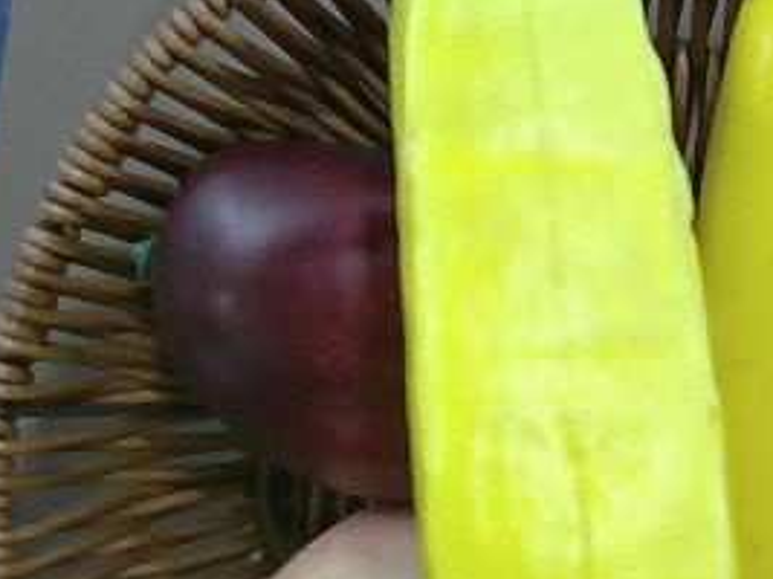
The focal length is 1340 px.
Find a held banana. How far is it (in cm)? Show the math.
Location: (563, 482)
Edge pixels: (409, 391), (711, 362)
Size in pixels = √((711 - 409)² + (391 - 362)²) = 303 px
Actual size ≈ 2.8 cm
Distance from the camera = focal length × actual size / size in pixels = 1340 × 2.8 / 303 = 12.4 cm
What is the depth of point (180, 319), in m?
0.22
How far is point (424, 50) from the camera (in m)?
0.14
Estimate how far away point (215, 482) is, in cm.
26.1
